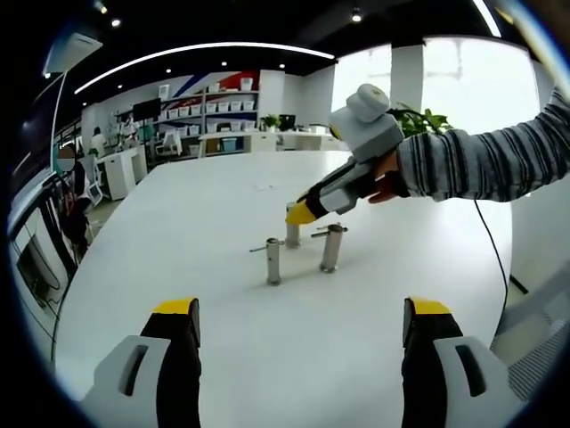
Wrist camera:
Of the spot at column 234, row 148 and the spot at column 217, row 185, nearest the camera position is the spot at column 217, row 185.
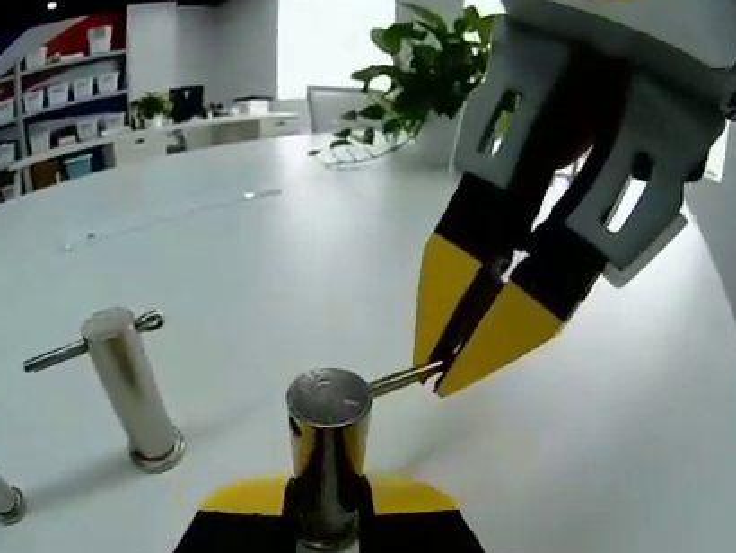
Of the spot at column 40, row 259 and the spot at column 415, row 85, nearest the camera position is the spot at column 40, row 259.
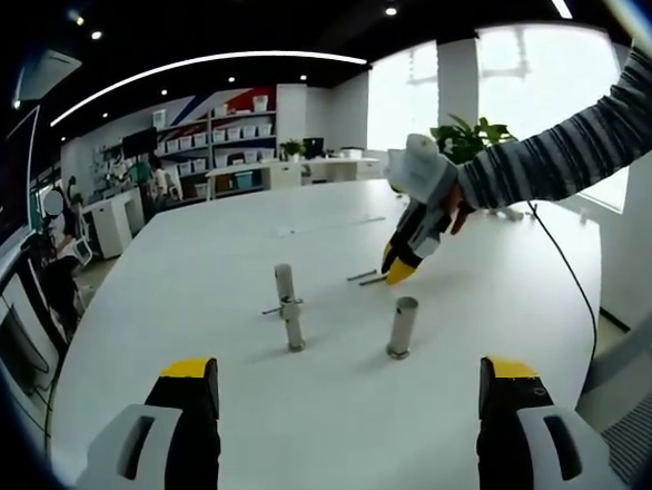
Of the spot at column 208, row 393 and the spot at column 292, row 201, nearest the camera position is the spot at column 208, row 393.
